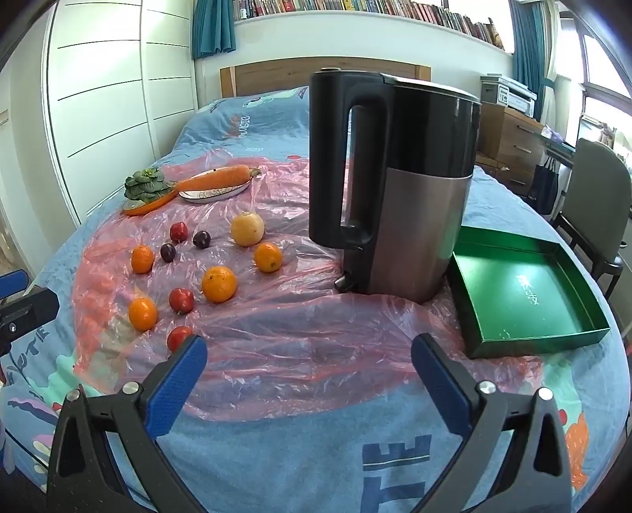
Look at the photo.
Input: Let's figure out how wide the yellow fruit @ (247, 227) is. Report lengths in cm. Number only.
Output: 5.1
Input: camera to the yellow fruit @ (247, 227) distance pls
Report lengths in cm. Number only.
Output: 34.1
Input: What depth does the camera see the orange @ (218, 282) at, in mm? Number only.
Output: 271
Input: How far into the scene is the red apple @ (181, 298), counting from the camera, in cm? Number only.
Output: 26.1
